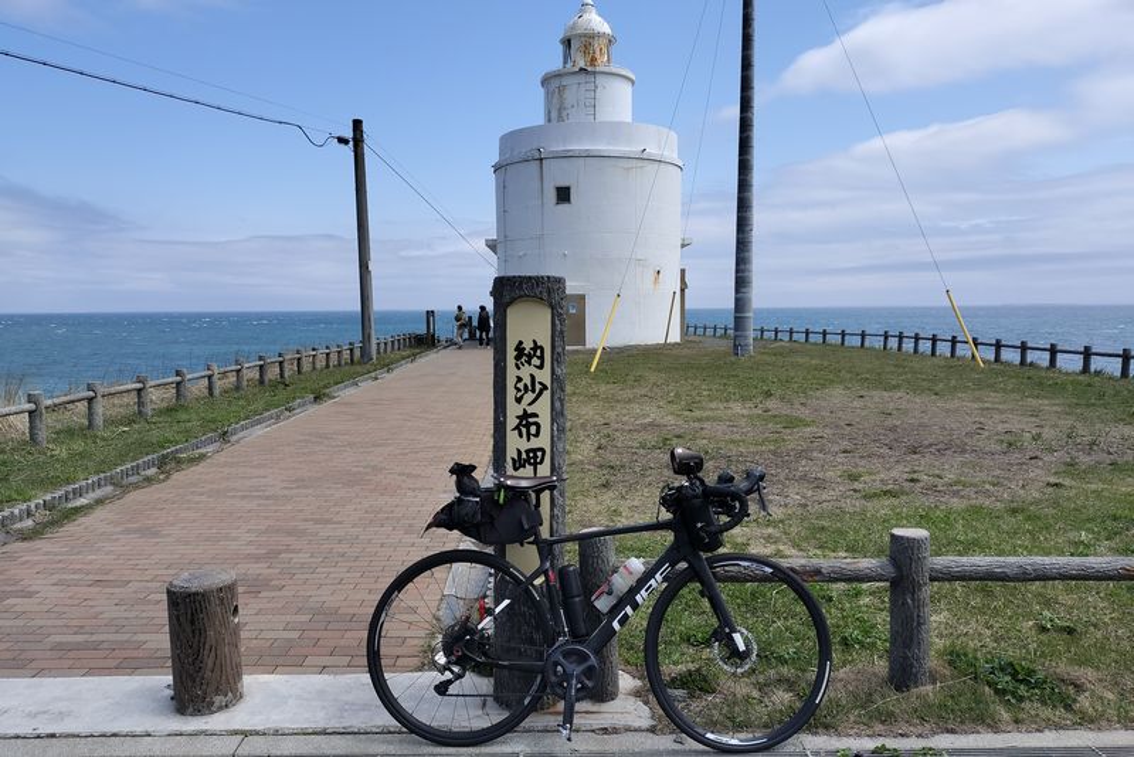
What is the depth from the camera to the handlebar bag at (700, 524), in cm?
337.3
